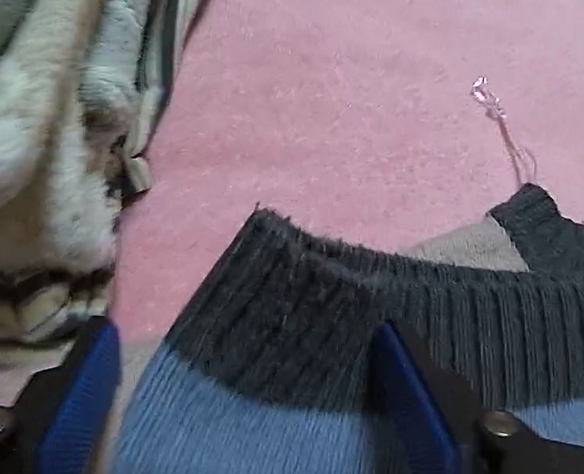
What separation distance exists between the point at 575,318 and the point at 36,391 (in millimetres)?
152

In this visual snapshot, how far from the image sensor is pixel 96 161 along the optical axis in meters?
0.143

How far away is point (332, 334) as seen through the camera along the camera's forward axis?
12.1 centimetres

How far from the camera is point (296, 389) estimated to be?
11.6 centimetres

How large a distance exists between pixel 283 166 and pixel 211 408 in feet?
0.366

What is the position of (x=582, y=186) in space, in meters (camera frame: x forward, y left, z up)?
(0.206, -0.143, 0.022)

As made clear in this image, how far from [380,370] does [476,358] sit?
1.37 inches

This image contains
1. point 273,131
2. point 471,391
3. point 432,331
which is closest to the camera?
point 471,391

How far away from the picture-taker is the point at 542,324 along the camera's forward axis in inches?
5.34

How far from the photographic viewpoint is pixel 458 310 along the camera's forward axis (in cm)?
13.7

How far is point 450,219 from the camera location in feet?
0.608

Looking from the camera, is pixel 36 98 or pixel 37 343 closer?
pixel 36 98

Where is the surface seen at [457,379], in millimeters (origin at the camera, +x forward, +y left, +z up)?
(94, -35, -30)

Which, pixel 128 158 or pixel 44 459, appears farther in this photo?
pixel 128 158

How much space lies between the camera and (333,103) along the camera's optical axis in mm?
219

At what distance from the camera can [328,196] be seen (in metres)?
0.190

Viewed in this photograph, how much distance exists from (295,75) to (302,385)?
161mm

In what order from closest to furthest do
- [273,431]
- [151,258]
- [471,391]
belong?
[471,391], [273,431], [151,258]

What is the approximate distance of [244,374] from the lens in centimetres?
11.6

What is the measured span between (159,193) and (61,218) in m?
0.071

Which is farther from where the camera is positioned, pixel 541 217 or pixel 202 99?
pixel 202 99

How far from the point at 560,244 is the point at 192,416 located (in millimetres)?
147

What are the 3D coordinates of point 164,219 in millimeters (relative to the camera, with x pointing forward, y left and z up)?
(180, 48, 6)
